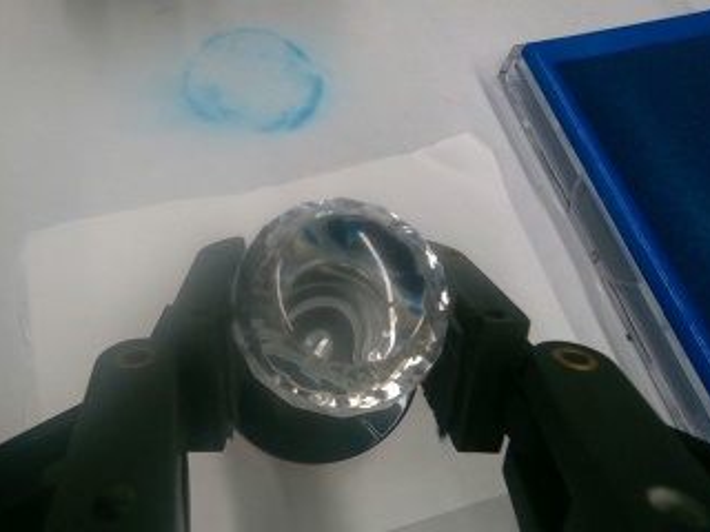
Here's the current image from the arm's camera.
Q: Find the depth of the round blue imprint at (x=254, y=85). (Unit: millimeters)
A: 167
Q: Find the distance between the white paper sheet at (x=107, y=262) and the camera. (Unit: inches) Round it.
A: 6
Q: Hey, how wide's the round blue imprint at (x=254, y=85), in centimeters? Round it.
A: 5
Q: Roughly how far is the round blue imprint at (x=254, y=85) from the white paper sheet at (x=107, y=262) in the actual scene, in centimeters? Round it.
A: 8
